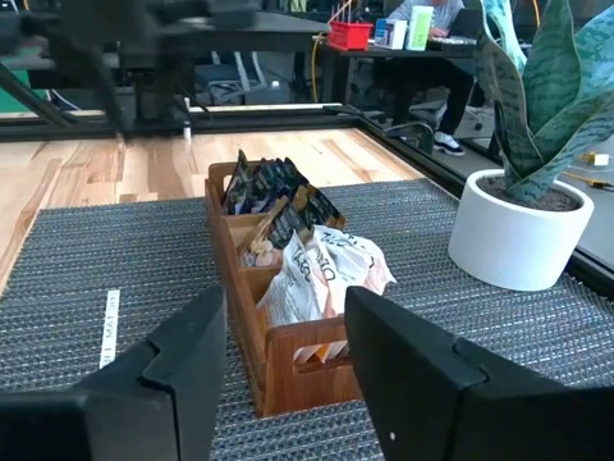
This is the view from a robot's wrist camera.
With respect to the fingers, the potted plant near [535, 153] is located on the right.
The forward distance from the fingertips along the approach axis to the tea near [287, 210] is 22.3 centimeters.
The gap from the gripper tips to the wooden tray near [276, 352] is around 11.9 centimeters.
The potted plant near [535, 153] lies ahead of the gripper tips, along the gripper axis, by 22.1 centimeters.
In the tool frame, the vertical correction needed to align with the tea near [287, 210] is 4.6 centimeters down.
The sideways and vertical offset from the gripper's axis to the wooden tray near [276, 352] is 0.3 centimeters to the right and 8.1 centimeters down.
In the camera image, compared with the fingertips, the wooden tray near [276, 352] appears lower.
